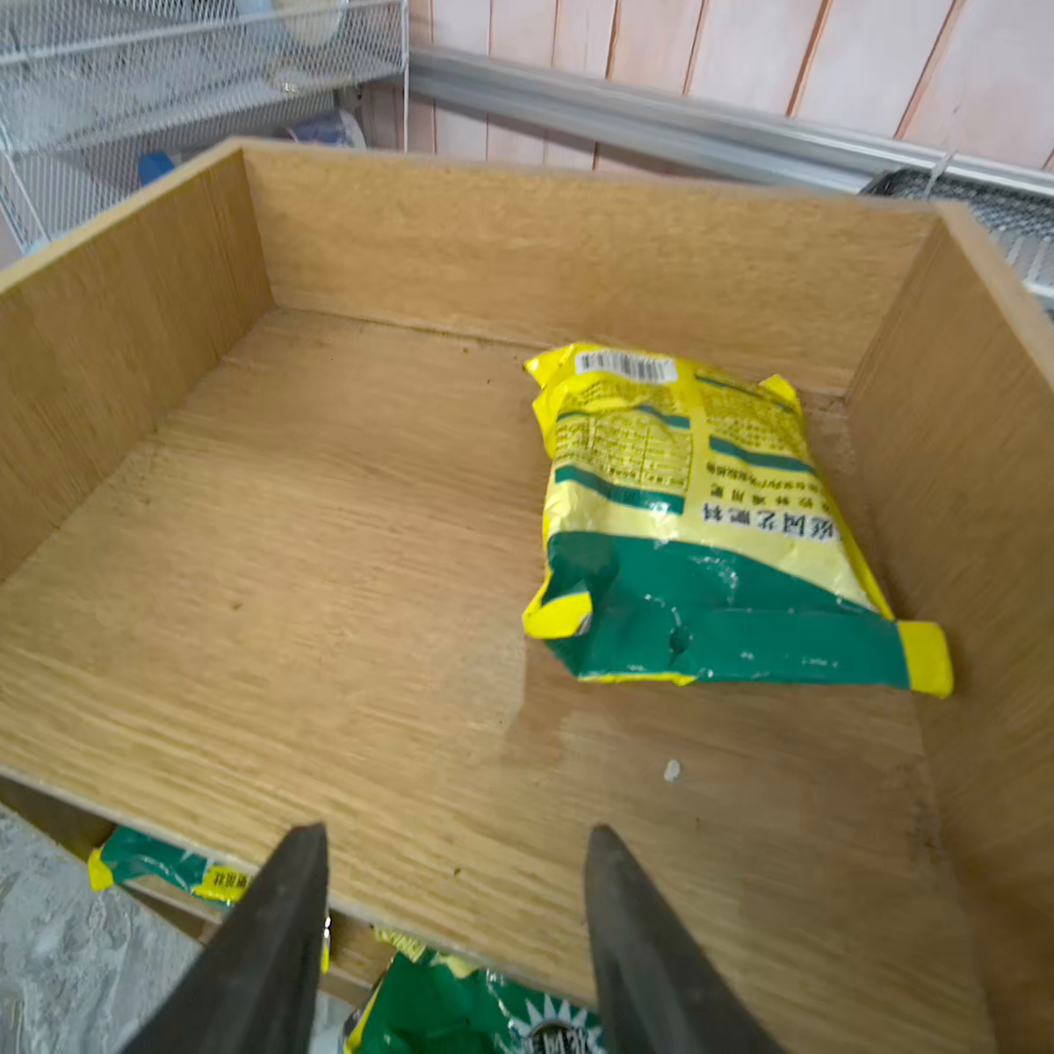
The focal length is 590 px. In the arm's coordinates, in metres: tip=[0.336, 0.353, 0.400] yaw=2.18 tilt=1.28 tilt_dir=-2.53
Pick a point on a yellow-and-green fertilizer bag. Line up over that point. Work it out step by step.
Yellow-and-green fertilizer bag: pixel (696, 521)
Spot straight below the gripper: (466, 960)
Error right in the picture ≈ 0.073 m
Error up in the picture ≈ 0.099 m
Picture right, in the arm's axes = (cos(yaw), sin(yaw)) = (cos(2.18), sin(2.18)) = (-0.572, 0.820)
Picture up, in the arm's axes = (-sin(yaw), cos(yaw)) = (-0.820, -0.572)
Move = error right × picture right + error up × picture up = 0.073 × (-0.572, 0.820) + 0.099 × (-0.820, -0.572) = (-0.123, 0.003) m
New position = tip + move = (0.336, 0.353) + (-0.123, 0.003) = (0.213, 0.356) m
Distance to move = √((-0.123)² + 0.003²) = 0.123 m
Lined up before moving (within 0.02 m)? 0.123 ≥ 0.02, so no
